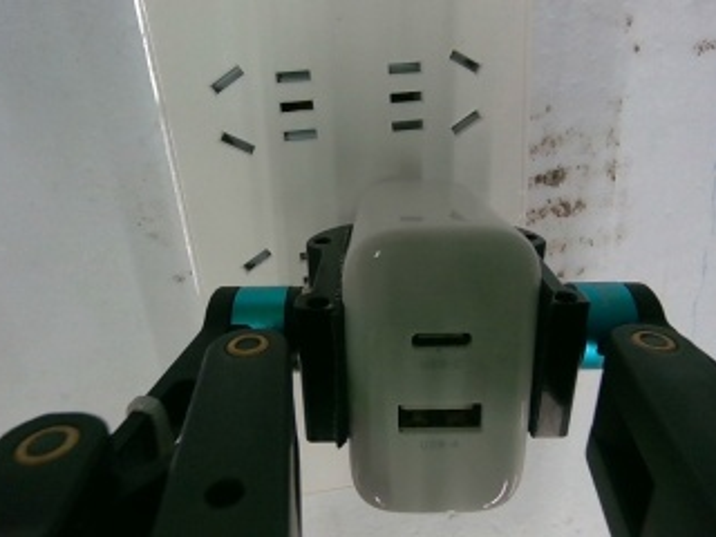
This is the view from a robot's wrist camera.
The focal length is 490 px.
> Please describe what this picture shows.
A black gripper with teal parts holds a white USB charger above a white power strip with several slots, which lies on a pale, stained surface.
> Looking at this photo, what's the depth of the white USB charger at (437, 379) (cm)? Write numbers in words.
eight centimetres
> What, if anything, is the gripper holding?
The gripper is holding a white USB charger.
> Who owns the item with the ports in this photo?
The photo cannot show that.
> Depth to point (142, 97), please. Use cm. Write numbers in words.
thirteen centimetres
